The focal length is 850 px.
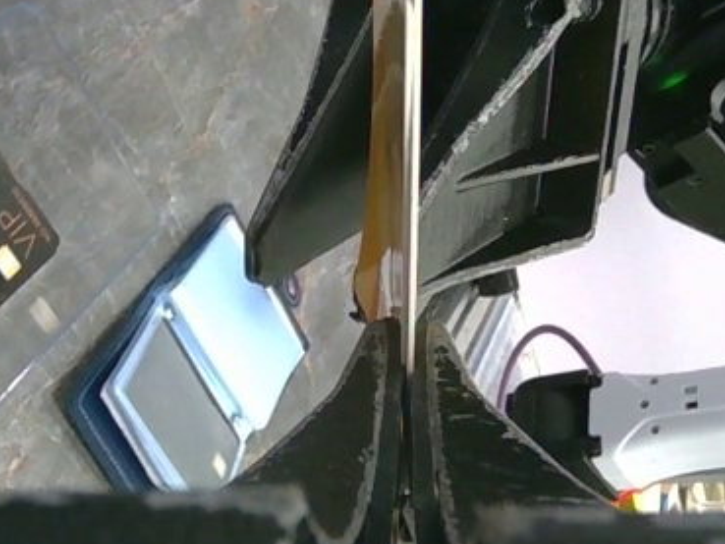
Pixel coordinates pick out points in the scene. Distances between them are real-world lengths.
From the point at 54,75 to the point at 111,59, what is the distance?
3.8 centimetres

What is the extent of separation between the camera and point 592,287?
0.85 metres

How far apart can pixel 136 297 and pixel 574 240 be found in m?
0.25

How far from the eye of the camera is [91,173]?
0.39 meters

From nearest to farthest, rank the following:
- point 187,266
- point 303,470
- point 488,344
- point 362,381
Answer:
point 303,470
point 362,381
point 187,266
point 488,344

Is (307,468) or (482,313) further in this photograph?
(482,313)

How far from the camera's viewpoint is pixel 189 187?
0.45 meters

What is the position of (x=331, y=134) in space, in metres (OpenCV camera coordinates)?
(-0.007, -0.033, 0.204)

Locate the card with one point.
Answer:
(390, 91)

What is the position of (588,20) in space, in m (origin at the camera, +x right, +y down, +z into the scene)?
(0.055, -0.061, 0.201)

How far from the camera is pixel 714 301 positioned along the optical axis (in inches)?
31.78

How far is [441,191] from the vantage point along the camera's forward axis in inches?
7.36

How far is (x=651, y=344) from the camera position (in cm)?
85.8

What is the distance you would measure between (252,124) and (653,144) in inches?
10.65

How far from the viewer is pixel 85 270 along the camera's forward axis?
1.252 feet

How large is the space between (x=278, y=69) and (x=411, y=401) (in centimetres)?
46.6

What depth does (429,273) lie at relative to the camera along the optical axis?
0.635ft

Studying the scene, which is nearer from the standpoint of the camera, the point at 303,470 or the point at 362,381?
the point at 303,470
